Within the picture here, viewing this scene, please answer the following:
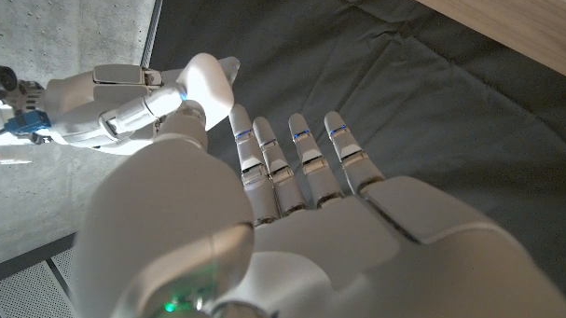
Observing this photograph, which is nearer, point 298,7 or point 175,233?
point 175,233

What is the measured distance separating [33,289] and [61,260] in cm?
13.4

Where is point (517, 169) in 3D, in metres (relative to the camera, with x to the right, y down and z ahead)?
(0.482, 0.020, 0.446)

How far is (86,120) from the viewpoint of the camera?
161 mm

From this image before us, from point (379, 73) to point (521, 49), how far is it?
22.4 cm

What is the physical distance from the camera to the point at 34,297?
0.885 m

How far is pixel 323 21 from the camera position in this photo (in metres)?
0.528

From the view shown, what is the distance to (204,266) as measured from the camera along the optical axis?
0.152ft

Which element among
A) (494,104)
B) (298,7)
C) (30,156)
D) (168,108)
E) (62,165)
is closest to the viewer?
(168,108)

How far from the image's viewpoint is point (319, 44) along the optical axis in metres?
0.544

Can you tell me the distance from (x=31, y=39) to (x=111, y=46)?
0.211 metres

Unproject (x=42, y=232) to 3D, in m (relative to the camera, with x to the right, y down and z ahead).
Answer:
(-1.188, 0.334, 0.974)

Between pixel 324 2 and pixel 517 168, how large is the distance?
21.02 inches

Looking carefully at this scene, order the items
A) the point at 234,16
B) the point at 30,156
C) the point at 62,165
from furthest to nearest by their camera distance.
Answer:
the point at 62,165
the point at 30,156
the point at 234,16

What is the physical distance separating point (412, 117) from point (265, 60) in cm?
41.9

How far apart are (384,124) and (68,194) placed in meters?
1.396

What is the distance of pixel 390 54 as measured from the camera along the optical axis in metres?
0.486

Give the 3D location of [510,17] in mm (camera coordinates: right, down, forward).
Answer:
(334, -192, 322)

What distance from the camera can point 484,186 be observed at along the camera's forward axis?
1.566 feet

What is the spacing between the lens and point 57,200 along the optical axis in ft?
3.102

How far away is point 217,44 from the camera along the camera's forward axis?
680mm

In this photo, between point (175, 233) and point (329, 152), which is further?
point (329, 152)

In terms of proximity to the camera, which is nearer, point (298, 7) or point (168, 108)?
point (168, 108)
